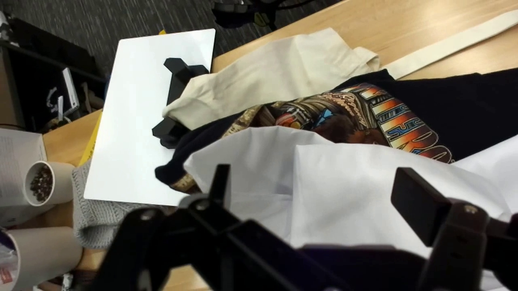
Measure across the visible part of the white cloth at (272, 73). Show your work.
True size ≈ 26.2 cm
Endpoints: (171, 102), (363, 48)
Apparent size = √((363 − 171)² + (102 − 48)²) = 199 px
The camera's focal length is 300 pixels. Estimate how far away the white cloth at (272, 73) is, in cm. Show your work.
Depth = focal length × true size / apparent size = 300 × 26.2 / 199 = 39.5 cm
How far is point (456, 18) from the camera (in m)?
0.367
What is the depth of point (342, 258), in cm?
9.0
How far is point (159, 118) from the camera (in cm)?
48.8
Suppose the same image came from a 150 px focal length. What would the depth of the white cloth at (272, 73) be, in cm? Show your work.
Depth = focal length × true size / apparent size = 150 × 26.2 / 199 = 19.7 cm
